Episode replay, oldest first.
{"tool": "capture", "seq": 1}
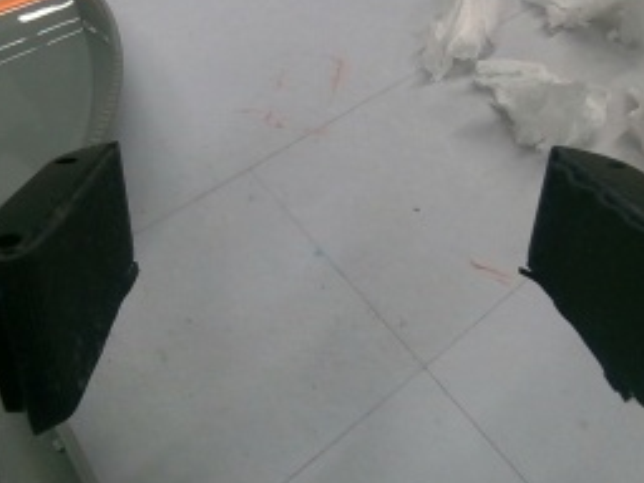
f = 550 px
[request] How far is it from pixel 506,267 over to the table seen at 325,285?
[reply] 6.1 centimetres
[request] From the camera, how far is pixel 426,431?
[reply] 15.6 centimetres
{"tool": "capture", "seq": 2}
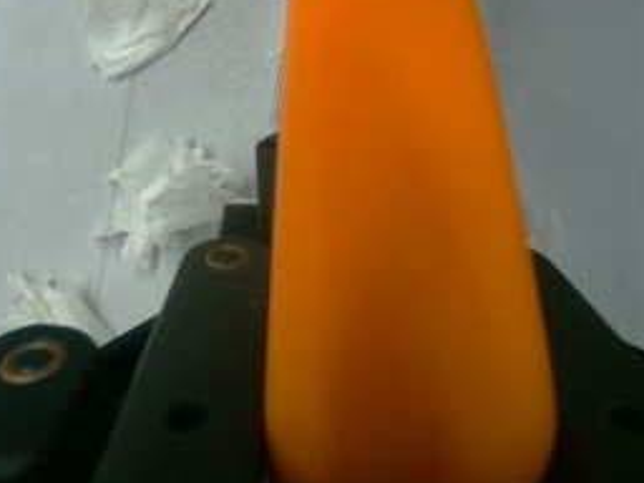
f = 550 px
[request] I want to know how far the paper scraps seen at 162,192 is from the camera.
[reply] 17.1 centimetres
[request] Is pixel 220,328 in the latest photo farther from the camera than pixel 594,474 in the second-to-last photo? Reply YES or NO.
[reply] NO
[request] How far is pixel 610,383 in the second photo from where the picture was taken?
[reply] 6.6 centimetres
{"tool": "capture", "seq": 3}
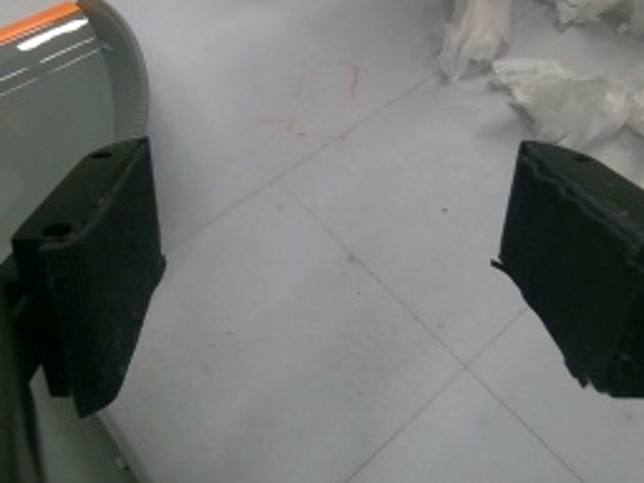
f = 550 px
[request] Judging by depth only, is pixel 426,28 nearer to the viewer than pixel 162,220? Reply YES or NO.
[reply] NO
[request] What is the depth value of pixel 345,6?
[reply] 25.1 centimetres
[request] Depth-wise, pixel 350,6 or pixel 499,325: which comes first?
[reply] pixel 499,325
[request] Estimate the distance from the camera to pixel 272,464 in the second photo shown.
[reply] 6.1 centimetres
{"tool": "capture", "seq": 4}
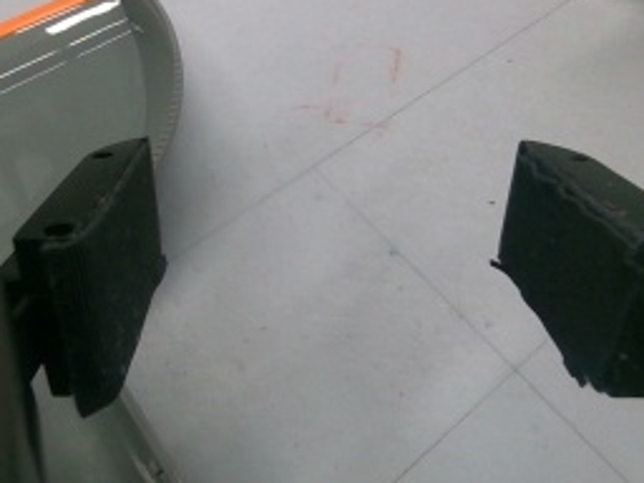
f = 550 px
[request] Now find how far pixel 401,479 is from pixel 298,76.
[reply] 14.8 centimetres
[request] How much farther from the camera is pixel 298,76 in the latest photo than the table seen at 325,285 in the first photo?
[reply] 3.6 centimetres
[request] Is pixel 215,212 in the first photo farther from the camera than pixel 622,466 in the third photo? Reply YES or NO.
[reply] YES
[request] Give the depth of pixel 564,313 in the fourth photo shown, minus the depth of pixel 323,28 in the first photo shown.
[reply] -14.5 centimetres
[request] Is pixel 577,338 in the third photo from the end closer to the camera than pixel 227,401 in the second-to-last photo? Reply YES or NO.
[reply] YES
